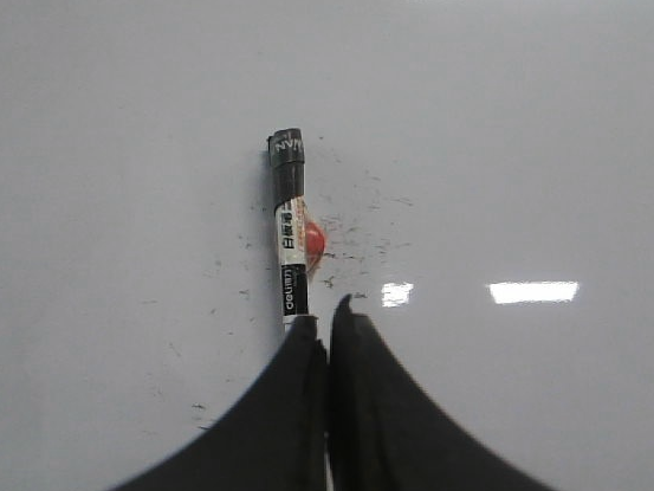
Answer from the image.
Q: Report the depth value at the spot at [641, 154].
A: 35.5 cm
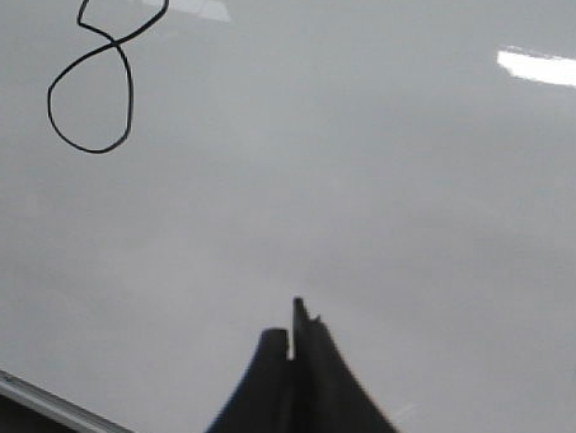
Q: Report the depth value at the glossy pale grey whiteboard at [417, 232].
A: 33.9 cm
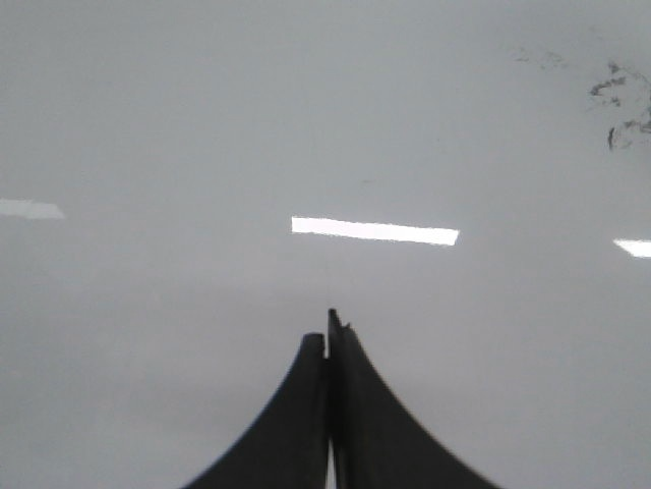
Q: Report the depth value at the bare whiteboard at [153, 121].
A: 33.0 cm
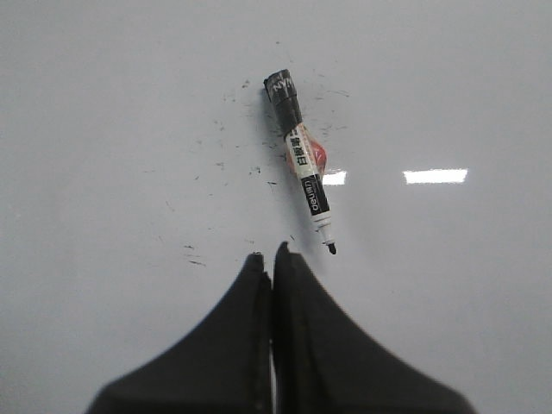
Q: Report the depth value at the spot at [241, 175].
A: 33.0 cm
